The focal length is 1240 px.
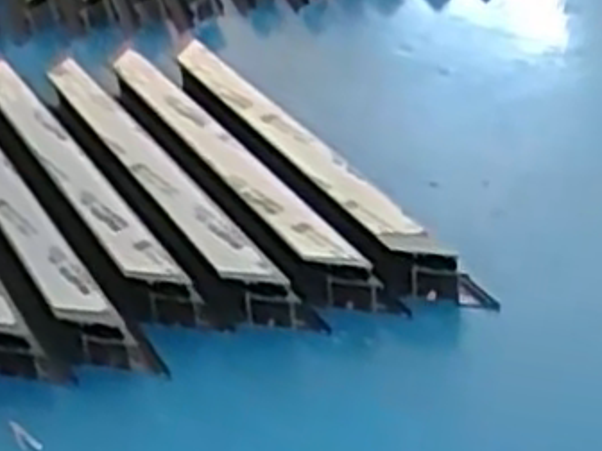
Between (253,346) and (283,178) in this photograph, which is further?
(283,178)

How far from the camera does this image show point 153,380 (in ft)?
3.12

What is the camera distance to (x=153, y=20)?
1.59 metres

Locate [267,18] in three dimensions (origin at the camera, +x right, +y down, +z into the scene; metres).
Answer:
(-0.040, -0.257, 1.584)

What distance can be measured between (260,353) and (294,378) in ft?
0.12

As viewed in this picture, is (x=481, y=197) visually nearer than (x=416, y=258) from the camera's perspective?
No

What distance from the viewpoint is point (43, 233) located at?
3.479 feet

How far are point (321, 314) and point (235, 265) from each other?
0.08m

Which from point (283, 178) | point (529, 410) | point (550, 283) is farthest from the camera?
point (283, 178)

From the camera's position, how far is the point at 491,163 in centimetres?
123.9

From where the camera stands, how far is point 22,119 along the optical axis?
127.2 cm

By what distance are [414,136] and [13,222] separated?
453 mm

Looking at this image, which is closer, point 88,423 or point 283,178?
point 88,423

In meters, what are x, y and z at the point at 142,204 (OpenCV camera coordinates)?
(-0.138, -0.017, 1.103)

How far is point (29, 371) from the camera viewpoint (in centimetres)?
95.5

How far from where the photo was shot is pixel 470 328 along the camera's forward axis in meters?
0.99

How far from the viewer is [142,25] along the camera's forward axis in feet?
5.12

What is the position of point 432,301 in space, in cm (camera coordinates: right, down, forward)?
(10.7, 6.2, 100.4)

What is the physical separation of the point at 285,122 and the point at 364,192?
0.574 feet

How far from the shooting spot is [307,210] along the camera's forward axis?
105.9cm

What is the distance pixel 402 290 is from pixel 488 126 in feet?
1.22

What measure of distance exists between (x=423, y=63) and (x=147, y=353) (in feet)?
2.04

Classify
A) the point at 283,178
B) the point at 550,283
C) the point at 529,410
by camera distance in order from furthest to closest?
the point at 283,178, the point at 550,283, the point at 529,410
